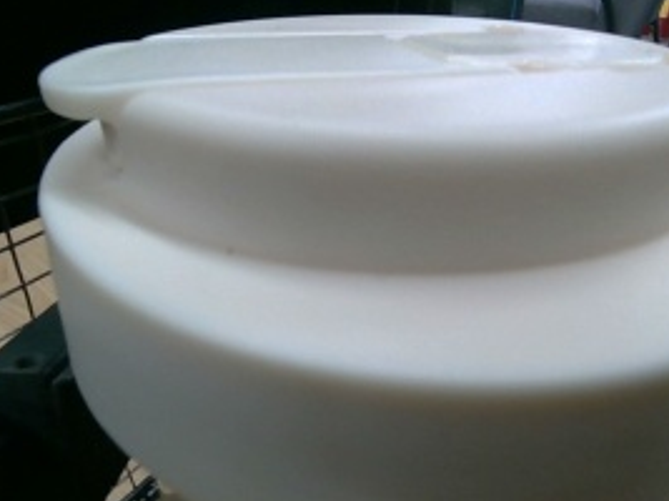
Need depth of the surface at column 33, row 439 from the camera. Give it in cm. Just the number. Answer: 7.2
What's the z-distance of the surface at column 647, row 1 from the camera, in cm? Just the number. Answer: 273.8
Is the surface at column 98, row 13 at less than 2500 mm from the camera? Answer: Yes.
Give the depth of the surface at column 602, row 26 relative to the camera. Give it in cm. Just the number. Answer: 272.1
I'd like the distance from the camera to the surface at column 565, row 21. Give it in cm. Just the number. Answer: 279.4
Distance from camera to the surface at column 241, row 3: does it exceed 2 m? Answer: No.
